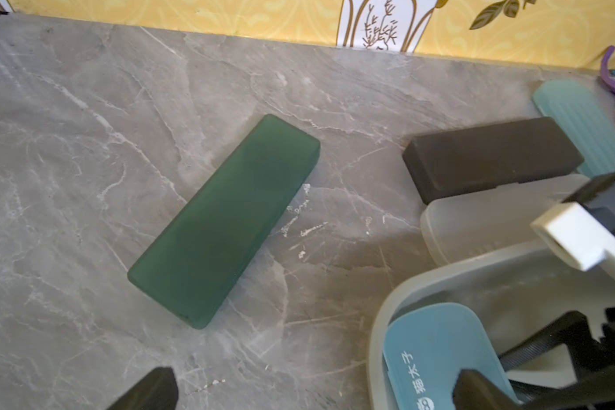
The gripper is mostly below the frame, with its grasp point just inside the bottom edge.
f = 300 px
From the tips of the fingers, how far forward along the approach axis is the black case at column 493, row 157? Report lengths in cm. 24.6 cm
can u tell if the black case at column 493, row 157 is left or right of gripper Right
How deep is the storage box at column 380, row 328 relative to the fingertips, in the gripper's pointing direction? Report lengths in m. 0.076 m
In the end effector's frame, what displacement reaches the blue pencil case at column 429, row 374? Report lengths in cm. 8.7 cm right; 10.2 cm down; 8.0 cm forward
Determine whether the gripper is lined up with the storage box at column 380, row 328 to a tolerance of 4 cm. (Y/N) N
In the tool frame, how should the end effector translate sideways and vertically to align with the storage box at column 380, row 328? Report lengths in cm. 4.6 cm right; 5.5 cm down
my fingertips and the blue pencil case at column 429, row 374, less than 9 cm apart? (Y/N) N
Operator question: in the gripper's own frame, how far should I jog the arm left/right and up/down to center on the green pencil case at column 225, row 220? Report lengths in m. 0.071 m left; 0.026 m down
